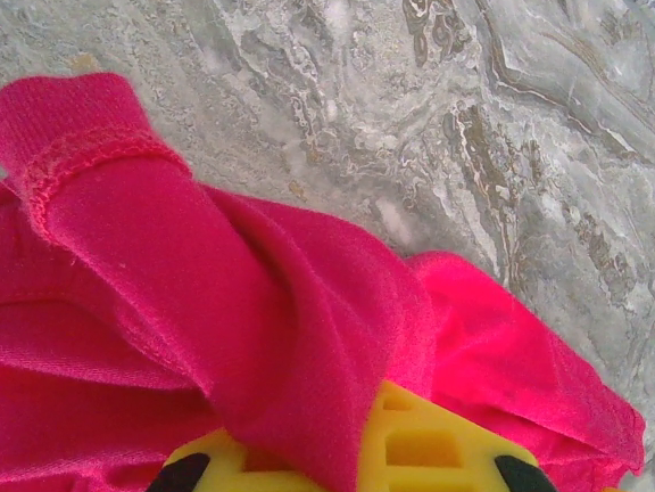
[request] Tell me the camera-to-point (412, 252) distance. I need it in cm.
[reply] 25.9 centimetres from the camera.
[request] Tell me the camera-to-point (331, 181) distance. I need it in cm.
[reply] 22.7 centimetres from the camera.
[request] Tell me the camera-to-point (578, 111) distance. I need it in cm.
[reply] 33.8 centimetres from the camera.
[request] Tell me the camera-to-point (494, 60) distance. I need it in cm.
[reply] 28.3 centimetres from the camera.
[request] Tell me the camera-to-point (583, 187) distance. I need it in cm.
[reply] 35.0 centimetres from the camera.
